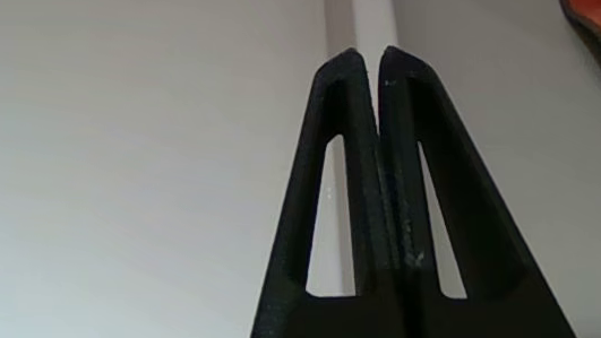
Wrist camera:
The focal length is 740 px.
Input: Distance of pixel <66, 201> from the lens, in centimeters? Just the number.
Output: 30.8
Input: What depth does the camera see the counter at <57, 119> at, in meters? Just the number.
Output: 0.332
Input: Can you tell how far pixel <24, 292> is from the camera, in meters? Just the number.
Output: 0.285
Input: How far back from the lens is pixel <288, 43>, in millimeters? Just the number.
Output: 364
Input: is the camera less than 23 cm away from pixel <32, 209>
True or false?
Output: False.
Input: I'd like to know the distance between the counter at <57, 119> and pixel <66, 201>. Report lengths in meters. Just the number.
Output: 0.045
